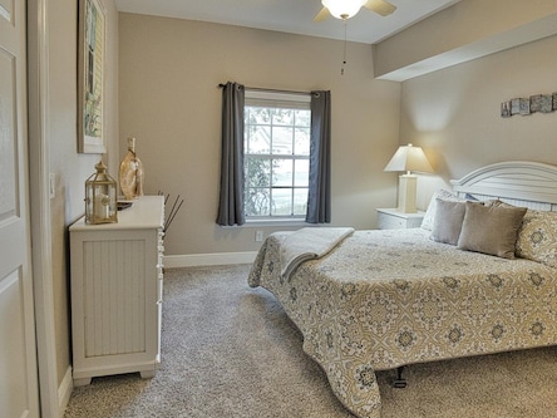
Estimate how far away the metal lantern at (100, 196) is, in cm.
195.4
